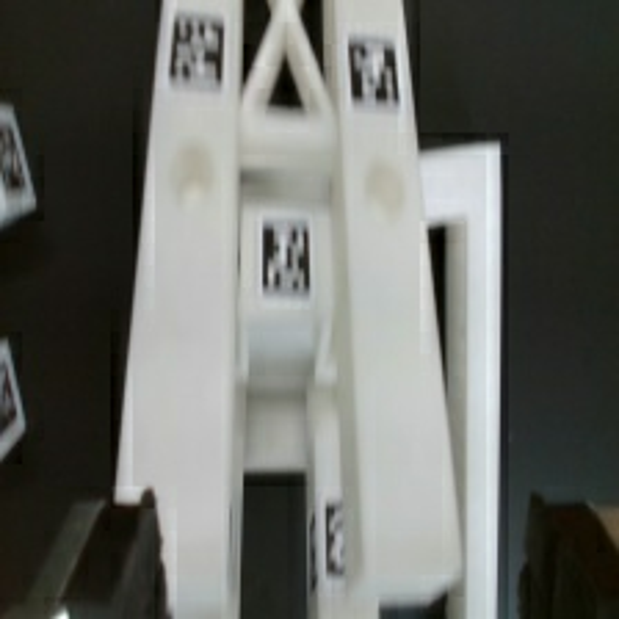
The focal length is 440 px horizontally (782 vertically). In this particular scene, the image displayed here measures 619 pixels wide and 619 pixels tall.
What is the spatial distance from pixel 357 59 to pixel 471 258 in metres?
0.111

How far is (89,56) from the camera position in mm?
242

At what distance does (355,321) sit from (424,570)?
4.9cm

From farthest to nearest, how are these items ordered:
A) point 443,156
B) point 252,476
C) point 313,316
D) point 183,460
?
point 252,476 > point 443,156 > point 313,316 > point 183,460

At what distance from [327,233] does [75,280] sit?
15.9 centimetres

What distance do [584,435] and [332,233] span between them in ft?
0.750

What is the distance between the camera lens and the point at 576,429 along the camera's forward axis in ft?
0.994

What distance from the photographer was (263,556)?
285 mm

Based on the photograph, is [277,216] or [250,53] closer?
[277,216]

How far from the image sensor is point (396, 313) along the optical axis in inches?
5.99

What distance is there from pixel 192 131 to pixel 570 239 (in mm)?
247

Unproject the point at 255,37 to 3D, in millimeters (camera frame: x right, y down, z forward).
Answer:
(-33, -86, 250)

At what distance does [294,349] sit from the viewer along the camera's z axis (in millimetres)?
188

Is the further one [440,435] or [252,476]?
[252,476]

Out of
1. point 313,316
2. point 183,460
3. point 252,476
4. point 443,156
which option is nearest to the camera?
point 183,460

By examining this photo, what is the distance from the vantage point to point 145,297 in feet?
0.492

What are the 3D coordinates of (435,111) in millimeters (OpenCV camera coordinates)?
(74, -66, 268)

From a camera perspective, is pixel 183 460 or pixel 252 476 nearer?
pixel 183 460

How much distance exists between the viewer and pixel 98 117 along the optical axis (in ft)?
0.806

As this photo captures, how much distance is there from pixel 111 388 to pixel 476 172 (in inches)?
8.85

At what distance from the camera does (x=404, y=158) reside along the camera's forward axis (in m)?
0.168

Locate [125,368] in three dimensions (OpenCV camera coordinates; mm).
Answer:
(-113, 22, 262)

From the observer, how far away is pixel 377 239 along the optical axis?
15.9 cm
